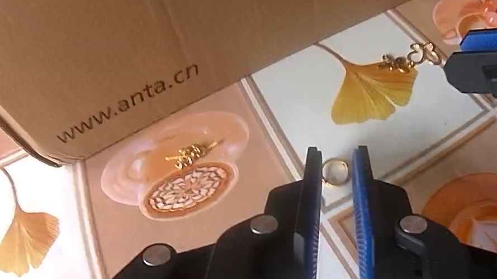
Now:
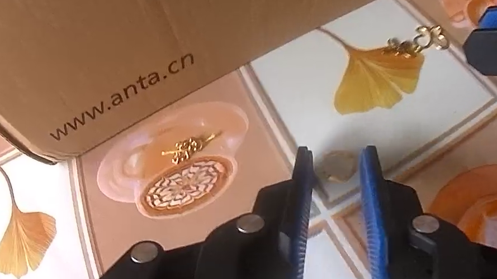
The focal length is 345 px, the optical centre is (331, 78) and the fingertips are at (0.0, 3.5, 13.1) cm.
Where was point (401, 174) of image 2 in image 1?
[396, 180]
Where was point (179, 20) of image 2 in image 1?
[186, 32]
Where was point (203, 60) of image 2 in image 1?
[208, 71]
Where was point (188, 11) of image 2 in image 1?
[195, 24]
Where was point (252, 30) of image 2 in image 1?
[255, 44]
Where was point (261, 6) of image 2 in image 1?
[264, 22]
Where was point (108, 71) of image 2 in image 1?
[116, 78]
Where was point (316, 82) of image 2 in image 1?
[313, 94]
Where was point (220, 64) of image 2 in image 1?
[223, 75]
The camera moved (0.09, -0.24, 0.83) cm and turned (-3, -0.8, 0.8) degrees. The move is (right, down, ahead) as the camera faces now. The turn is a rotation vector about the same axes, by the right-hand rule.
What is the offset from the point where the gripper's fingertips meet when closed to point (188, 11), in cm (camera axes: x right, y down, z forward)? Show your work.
In image 1: (195, 24)
Lens distortion: too large to triangulate
Estimated depth ≈ 12.0 cm
Right of the camera ≈ -5.4 cm
Down from the camera ≈ -2.5 cm
From the fingertips = (right, down, depth) - fingertips = (-5.4, -2.5, 12.0) - (0.0, 3.5, 13.1) = (-5.4, -6.0, -1.1) cm
Between the fingers? no
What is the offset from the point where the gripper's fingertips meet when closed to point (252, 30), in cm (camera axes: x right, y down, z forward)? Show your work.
In image 1: (255, 44)
Lens distortion: small
Without the rotation = (255, 44) rotated by (3, 0.8, -0.8) degrees = (259, 27)
Disparity in x = 259 - 252 = 7 px, too small to triangulate
Estimated depth ≈ 14.8 cm
Right of the camera = (x - centre x) * depth / focal length = (252 - 331) * 14.8 / 345 = -3.4 cm
Down from the camera = (y - centre y) * depth / focal length = (30 - 78) * 14.8 / 345 = -2.1 cm
From the fingertips = (right, down, depth) - fingertips = (-3.4, -2.1, 14.8) - (0.0, 3.5, 13.1) = (-3.4, -5.6, 1.7) cm
Between the fingers? no
